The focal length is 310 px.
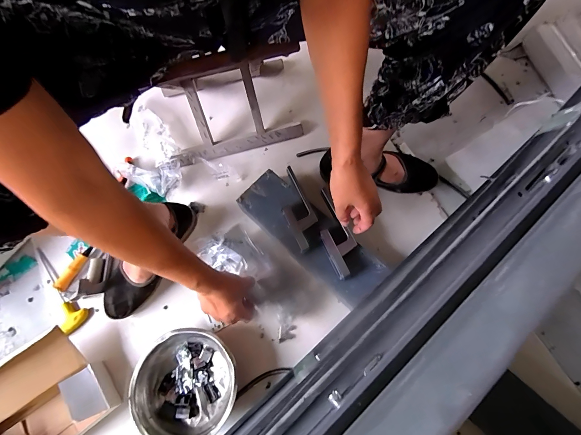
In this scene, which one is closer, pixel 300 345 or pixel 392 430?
pixel 392 430

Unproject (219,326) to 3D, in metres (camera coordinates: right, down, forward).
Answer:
(-0.138, 0.214, 0.611)

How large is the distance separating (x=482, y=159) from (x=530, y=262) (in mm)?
561

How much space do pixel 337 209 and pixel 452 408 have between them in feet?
1.035

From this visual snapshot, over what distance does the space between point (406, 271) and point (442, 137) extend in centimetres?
37.0

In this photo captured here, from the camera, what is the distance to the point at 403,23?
408 millimetres

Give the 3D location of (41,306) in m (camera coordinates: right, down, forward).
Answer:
(-0.524, 0.186, 0.665)

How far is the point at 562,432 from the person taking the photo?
18.43 inches

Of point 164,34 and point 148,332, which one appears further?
point 148,332

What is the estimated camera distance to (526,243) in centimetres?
22.2

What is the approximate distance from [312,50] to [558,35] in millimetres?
765

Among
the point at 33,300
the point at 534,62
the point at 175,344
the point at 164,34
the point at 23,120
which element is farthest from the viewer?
the point at 534,62

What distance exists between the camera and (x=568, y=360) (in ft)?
1.843

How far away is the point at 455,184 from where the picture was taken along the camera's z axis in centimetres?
67.6

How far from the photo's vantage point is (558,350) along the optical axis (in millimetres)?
568

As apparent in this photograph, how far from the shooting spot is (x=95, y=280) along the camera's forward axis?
63.4 cm

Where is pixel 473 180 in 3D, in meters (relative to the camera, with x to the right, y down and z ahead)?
(0.403, -0.083, 0.660)

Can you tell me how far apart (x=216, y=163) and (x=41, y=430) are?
60.1 cm

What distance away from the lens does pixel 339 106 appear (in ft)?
1.249

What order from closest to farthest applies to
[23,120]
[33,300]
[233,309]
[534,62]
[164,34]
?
[23,120] → [164,34] → [233,309] → [33,300] → [534,62]

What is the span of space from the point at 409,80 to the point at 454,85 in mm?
68

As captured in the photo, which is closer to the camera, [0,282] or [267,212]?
[267,212]

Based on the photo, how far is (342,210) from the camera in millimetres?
466
